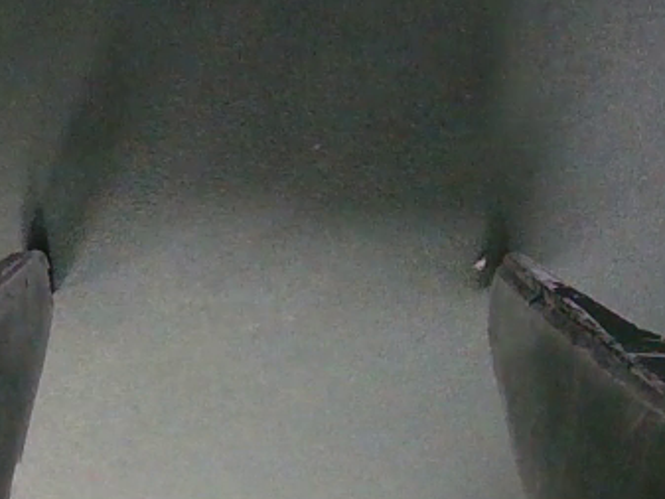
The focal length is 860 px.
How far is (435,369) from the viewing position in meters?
0.167

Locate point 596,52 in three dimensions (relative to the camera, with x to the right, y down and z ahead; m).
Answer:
(0.041, -0.031, 0.134)

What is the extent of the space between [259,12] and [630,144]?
0.065 meters

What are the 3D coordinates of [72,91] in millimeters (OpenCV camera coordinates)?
(-42, -25, 131)

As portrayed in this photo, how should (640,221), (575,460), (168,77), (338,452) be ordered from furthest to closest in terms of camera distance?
(338,452) > (640,221) > (168,77) > (575,460)

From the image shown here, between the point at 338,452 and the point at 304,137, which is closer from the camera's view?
the point at 304,137

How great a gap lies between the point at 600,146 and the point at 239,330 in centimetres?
7.1

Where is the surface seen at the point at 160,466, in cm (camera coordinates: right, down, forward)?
(-3.5, 4.4, 17.7)

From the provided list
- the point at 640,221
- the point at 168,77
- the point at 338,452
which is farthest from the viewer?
the point at 338,452

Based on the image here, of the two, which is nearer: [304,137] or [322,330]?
[304,137]

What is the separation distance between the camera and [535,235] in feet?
0.497

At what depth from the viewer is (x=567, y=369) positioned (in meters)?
0.113

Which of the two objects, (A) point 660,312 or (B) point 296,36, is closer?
(B) point 296,36

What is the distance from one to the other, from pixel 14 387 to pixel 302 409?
0.196 feet

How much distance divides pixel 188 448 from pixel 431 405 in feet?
0.161

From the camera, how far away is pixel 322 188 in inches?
5.66

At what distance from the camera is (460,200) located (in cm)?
14.7

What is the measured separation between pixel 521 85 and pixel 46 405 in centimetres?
10.7

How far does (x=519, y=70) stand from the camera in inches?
5.29

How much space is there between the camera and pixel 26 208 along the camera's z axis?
14.2cm

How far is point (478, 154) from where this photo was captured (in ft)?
0.467

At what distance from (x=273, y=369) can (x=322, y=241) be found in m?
0.030

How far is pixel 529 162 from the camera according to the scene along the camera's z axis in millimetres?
144
